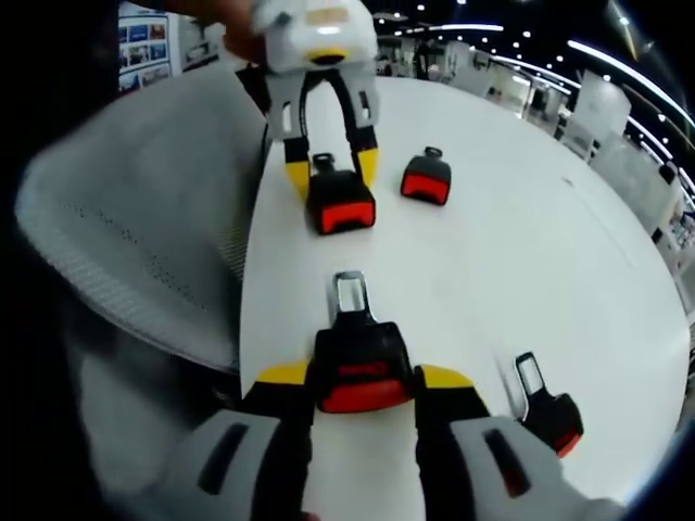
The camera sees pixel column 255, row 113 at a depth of 13.3 inches.
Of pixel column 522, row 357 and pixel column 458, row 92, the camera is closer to pixel column 522, row 357.
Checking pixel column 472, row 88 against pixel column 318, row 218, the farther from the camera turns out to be pixel column 472, row 88.
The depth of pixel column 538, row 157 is 15.3 inches.
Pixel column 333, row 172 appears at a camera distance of 8.5 inches.
